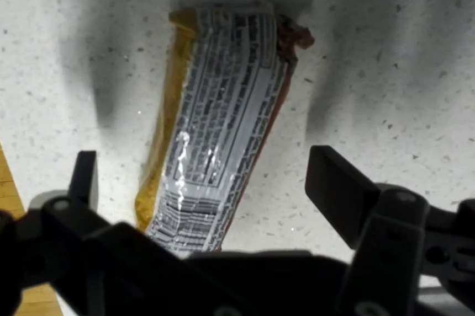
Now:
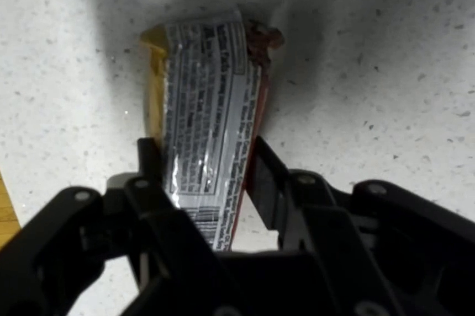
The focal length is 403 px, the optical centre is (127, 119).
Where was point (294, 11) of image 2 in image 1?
[311, 7]
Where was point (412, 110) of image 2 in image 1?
[432, 108]
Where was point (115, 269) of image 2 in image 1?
hidden
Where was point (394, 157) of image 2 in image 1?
[414, 157]
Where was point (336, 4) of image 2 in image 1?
[355, 0]
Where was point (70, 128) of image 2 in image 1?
[83, 129]
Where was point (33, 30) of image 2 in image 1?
[46, 29]
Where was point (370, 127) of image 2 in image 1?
[389, 126]
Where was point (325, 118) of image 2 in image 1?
[342, 117]
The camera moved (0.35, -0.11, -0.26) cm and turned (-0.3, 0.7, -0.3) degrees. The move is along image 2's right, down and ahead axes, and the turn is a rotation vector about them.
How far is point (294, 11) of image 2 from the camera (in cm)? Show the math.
Same point in image 1: (311, 7)
Lens distortion: small
Corrected for the turn = (311, 7) rotated by (0.3, -0.7, 0.3) degrees = (306, 6)
Shift in x = 306 - 294 = 12 px
Pixels from centre = 306 - 127 = 179 px
Depth = (focal length * move right - pixels from centre * move ahead) / shift = (403 * 0.35 - 179 * (-0.26)) / 12 = (141.05 - (-46.54)) / 12 = 187.59 / 12 = 15.6 cm
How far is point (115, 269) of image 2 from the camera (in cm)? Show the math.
Same point in image 1: hidden, so can't triangulate
Depth ≈ 22.5 cm
